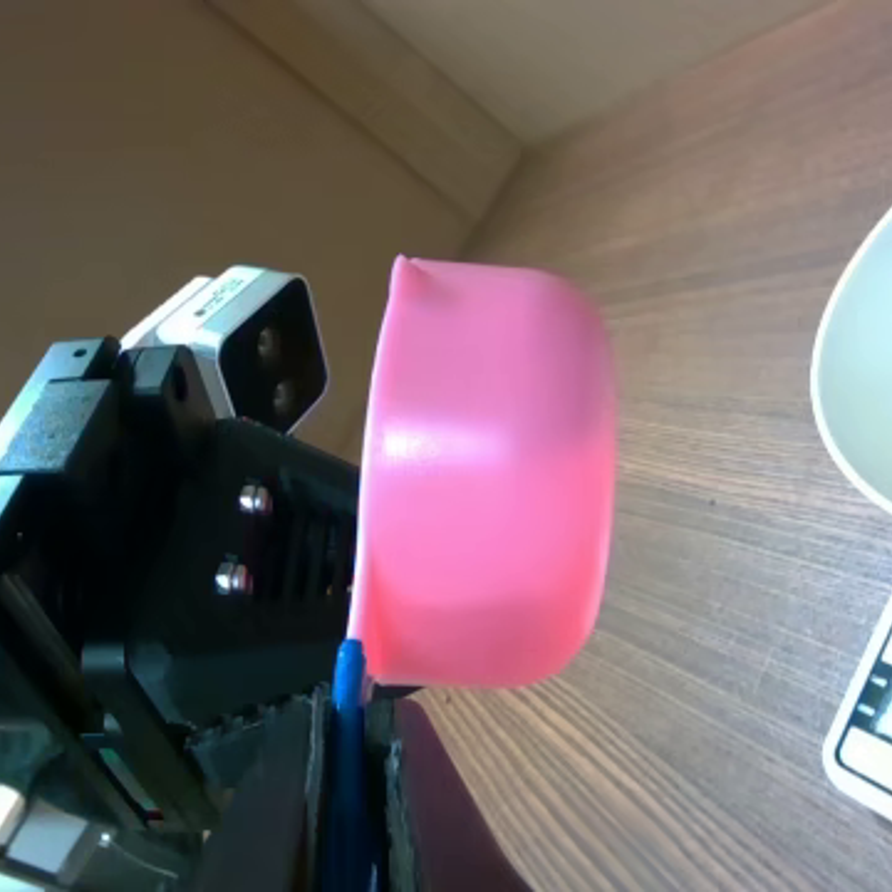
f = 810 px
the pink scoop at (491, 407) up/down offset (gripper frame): up 1.1 inches
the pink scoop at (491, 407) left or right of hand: right
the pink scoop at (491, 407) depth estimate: 4.5 inches
